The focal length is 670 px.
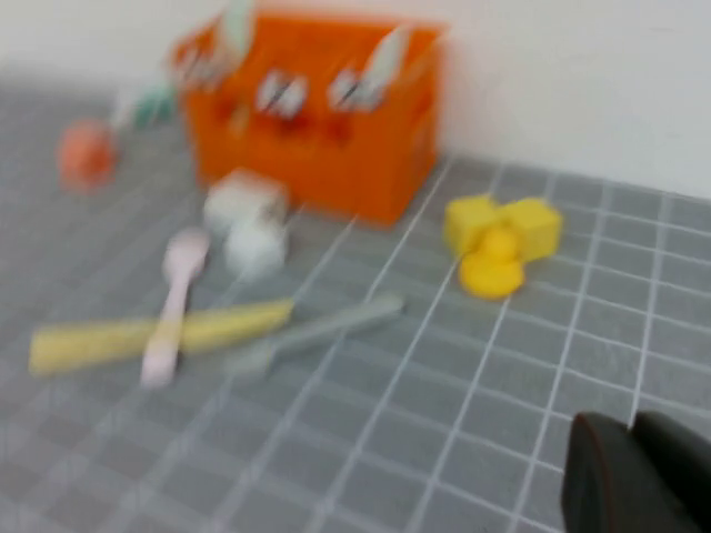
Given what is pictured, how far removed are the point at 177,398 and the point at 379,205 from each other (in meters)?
0.227

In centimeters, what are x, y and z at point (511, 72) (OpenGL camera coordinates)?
(13.5, 17.9, -58.1)

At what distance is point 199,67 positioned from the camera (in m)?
0.556

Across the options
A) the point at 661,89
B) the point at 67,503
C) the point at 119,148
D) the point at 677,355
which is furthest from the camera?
the point at 119,148

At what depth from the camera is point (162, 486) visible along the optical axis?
0.388 m

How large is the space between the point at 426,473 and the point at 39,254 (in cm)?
34.9

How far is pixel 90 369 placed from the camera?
452mm

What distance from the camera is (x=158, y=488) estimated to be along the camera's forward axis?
388 mm

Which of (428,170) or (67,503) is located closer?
(67,503)

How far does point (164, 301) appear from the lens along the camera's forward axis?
1.642 ft

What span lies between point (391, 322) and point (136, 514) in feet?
0.676

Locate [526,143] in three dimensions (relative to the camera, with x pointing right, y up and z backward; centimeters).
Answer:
(15.7, 12.5, -61.8)

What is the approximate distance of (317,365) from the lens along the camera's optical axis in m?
0.452

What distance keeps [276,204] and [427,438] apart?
0.252 m

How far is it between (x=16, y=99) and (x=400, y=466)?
592 mm

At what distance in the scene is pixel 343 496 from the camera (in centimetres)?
38.2

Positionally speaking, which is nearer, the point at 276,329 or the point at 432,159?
the point at 276,329

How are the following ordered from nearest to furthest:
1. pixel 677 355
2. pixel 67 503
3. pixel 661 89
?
pixel 67 503, pixel 677 355, pixel 661 89

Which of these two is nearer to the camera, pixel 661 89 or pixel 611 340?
pixel 611 340

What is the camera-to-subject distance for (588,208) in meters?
0.581

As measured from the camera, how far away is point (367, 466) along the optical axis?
39.5 cm

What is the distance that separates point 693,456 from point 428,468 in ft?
1.016

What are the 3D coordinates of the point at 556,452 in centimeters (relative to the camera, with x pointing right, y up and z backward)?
(12.0, -10.2, -40.4)
